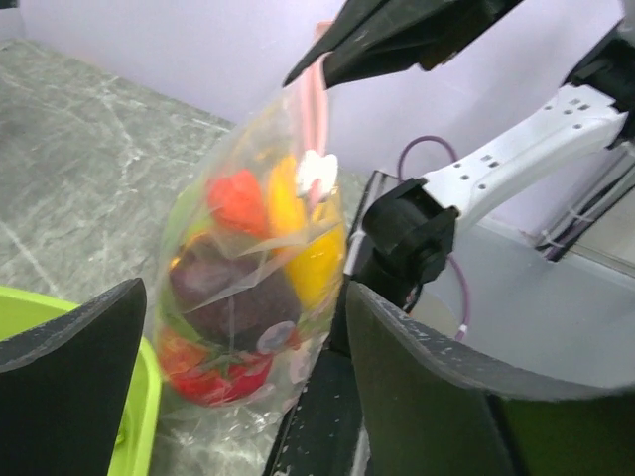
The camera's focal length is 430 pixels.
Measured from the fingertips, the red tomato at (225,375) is 6.0 in away.
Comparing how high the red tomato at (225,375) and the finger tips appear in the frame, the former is lower.
